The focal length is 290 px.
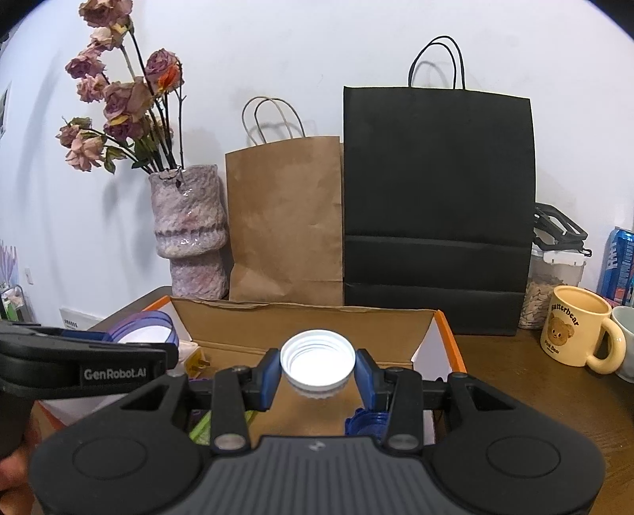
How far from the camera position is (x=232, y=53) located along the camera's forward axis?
41.0cm

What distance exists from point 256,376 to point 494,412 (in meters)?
0.082

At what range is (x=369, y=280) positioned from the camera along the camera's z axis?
0.383 m

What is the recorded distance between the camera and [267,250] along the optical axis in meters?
0.458

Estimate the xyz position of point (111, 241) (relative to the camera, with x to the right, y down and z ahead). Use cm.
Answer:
(-56.1, -12.2, 65.1)

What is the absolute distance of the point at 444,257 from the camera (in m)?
0.347

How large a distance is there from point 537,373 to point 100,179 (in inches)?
39.01

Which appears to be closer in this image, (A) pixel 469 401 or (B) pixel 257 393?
(A) pixel 469 401

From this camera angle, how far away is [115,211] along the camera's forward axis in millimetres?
613

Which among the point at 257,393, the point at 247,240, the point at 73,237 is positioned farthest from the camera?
the point at 73,237

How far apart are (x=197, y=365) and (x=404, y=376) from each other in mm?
267

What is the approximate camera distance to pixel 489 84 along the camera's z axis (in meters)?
0.330

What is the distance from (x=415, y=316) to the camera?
289 millimetres

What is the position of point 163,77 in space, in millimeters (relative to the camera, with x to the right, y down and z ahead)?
(-178, -241, 240)

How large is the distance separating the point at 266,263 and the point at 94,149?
362 mm

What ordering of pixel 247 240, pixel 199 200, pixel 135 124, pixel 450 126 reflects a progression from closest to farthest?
pixel 450 126
pixel 135 124
pixel 199 200
pixel 247 240

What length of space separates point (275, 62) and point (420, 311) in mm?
470

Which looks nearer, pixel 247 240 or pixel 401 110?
pixel 401 110

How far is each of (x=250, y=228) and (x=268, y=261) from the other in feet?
0.206

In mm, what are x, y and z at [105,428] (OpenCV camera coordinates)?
(-50, 33, 50)

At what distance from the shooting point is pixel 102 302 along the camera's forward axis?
29.59 inches

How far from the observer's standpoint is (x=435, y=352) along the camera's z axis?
0.816 feet

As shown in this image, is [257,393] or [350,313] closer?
[257,393]
